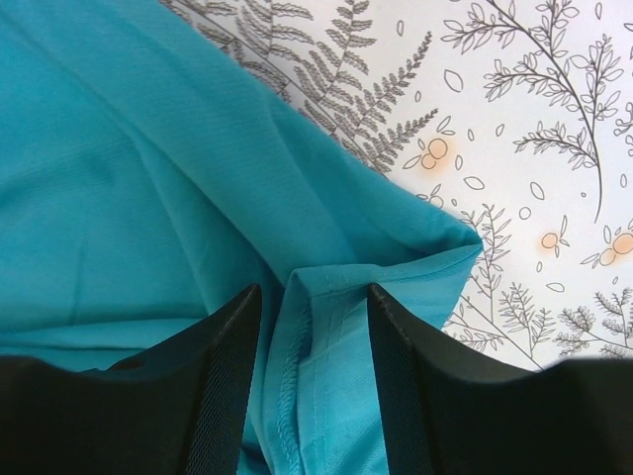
Exercise: find the lateral displacement from the fingertips to the teal cloth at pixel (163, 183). Roughly is fine. Use a full sentence.

Relative to the jaws, the side-to-side position of the teal cloth is 0.05 meters left.

